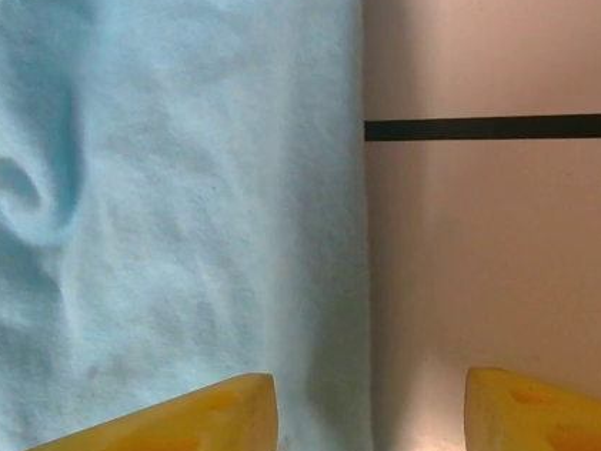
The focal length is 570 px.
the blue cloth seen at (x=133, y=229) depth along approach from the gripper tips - 0.049 metres
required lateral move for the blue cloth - Left
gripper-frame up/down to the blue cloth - Up: 0.004 metres
